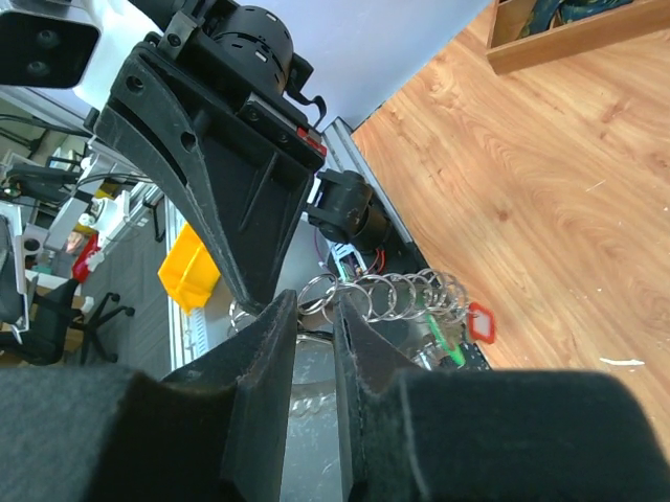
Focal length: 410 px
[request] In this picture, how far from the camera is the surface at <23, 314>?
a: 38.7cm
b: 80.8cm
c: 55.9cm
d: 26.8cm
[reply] c: 55.9cm
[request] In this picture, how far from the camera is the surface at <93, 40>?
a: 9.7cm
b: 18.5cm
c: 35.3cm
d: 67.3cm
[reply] b: 18.5cm
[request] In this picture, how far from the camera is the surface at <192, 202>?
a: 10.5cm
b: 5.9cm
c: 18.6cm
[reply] c: 18.6cm
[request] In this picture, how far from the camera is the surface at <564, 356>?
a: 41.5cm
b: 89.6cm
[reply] a: 41.5cm
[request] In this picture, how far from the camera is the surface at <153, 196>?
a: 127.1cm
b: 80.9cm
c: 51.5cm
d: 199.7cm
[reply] a: 127.1cm
